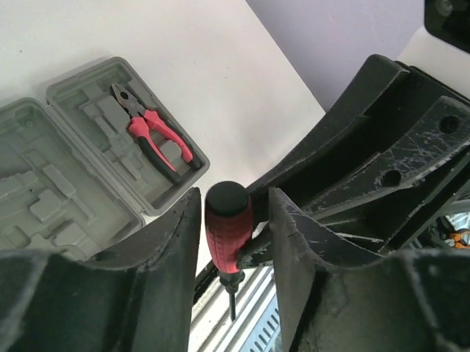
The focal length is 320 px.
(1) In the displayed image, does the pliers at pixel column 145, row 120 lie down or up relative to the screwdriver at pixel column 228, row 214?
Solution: Up.
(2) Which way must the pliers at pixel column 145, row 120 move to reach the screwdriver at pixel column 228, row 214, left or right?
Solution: Right.
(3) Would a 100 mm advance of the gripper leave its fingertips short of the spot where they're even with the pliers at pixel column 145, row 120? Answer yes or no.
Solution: Yes.
